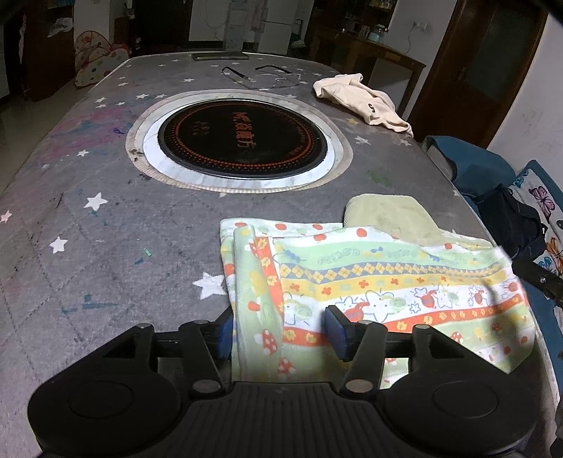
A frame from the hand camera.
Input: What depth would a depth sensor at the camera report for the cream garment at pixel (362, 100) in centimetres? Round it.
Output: 43
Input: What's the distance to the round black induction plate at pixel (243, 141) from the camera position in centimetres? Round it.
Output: 31
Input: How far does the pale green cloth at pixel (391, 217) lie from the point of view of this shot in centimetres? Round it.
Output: 24
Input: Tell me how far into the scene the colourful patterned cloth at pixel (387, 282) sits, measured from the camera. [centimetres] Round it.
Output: 18
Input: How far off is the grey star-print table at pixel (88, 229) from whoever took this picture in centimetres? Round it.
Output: 18
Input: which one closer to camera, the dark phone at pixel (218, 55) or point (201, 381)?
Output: point (201, 381)
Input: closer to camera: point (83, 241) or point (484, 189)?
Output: point (83, 241)
